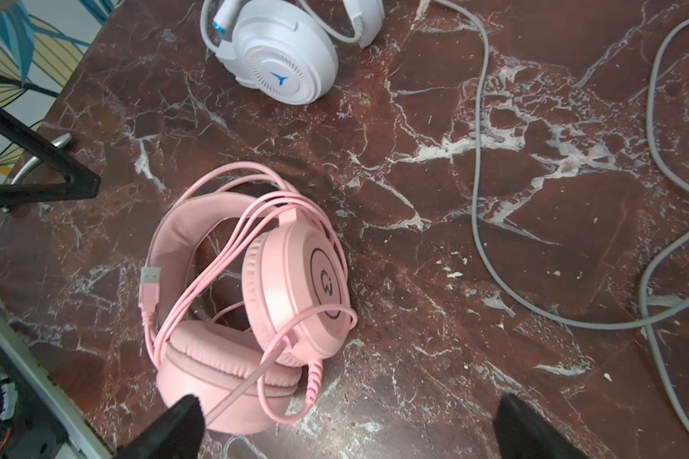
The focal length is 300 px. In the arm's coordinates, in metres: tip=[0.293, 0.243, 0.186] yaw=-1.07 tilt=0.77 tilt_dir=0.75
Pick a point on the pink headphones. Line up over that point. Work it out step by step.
Pink headphones: at (210, 359)
Going straight down, the gripper lands at: (389, 357)
Gap right in the image ≈ -0.108 m
Gap up in the image ≈ 0.005 m
Image right, in the arm's axes = (cos(yaw), sin(yaw)) = (cos(-1.07), sin(-1.07)) = (0.480, -0.877)
Image up, in the arm's axes = (-sin(yaw), cos(yaw)) = (0.877, 0.480)
Move = gap right * image right + gap up * image up = -0.108 * (0.480, -0.877) + 0.005 * (0.877, 0.480) = (-0.047, 0.097) m
Target = tip + move = (0.293, 0.243) + (-0.047, 0.097) = (0.246, 0.340) m
Distance to move = sqrt((-0.047)^2 + 0.097^2) = 0.108 m
Already lined up (within 0.02 m)? 0.108 >= 0.02, so no
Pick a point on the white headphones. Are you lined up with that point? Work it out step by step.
White headphones: at (279, 53)
Going straight down, the gripper lands at: (389, 357)
Gap right in the image ≈ -0.079 m
Gap up in the image ≈ 0.239 m
Image right, in the arm's axes = (cos(yaw), sin(yaw)) = (cos(-1.07), sin(-1.07)) = (0.480, -0.877)
Image up, in the arm's axes = (-sin(yaw), cos(yaw)) = (0.877, 0.480)
Move = gap right * image right + gap up * image up = -0.079 * (0.480, -0.877) + 0.239 * (0.877, 0.480) = (0.172, 0.184) m
Target = tip + move = (0.293, 0.243) + (0.172, 0.184) = (0.465, 0.427) m
Distance to move = sqrt(0.172^2 + 0.184^2) = 0.252 m
Lined up (within 0.02 m)? 0.252 >= 0.02, so no
